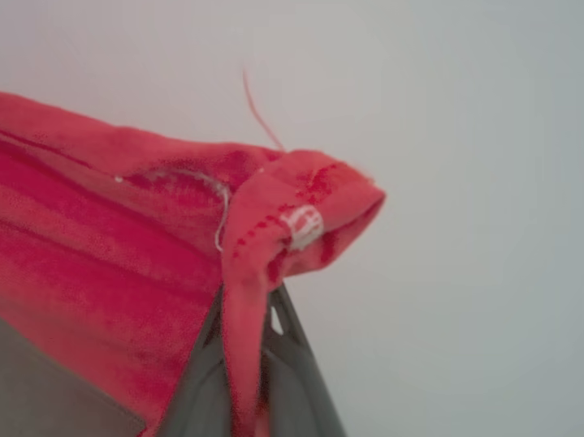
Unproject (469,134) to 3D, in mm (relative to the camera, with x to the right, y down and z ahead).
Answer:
(149, -72, 360)

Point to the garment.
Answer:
[47, 231]

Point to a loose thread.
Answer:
[260,113]

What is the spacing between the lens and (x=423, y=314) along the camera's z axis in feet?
1.238

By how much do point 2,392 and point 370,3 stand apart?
425mm

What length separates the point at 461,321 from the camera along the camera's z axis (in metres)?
0.379

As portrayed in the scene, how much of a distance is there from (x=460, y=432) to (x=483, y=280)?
137 mm

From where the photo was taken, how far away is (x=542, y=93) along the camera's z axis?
352mm

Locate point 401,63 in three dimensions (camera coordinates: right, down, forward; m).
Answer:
(0.096, -0.136, 0.364)

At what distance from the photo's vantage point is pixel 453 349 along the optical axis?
36.6 centimetres

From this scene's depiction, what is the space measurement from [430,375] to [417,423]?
55mm

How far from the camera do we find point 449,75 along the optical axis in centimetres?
36.0

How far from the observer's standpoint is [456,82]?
35.9 cm

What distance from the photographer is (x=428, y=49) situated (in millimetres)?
362

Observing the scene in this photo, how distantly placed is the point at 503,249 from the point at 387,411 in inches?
7.02

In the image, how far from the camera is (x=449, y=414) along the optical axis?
0.369m
